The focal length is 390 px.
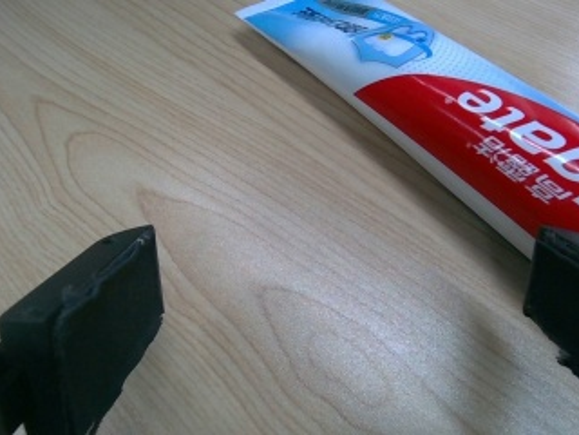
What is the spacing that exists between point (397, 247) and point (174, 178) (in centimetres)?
8.0

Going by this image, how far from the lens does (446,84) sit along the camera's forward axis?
0.116 m

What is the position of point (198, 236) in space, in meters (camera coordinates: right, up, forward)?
(-0.029, -0.006, 0.129)

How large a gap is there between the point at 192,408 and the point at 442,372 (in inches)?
2.61

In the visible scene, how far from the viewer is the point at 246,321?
0.373ft

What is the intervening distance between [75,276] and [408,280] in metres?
0.088

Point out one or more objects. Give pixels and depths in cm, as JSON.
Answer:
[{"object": "tube", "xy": [522, 154], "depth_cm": 9.9}]

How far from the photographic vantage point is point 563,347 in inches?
2.93

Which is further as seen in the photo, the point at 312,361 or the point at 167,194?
the point at 167,194

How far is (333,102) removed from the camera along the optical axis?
15.7 cm

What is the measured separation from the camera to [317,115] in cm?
15.3

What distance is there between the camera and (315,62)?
0.147 metres

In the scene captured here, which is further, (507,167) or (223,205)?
(223,205)

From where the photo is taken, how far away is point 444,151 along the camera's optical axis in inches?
4.51

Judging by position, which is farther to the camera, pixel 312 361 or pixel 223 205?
pixel 223 205

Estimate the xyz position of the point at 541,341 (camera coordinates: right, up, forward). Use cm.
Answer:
(7.0, -3.4, 10.5)

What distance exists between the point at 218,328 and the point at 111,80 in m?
0.121

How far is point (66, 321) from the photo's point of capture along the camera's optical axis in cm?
5.7
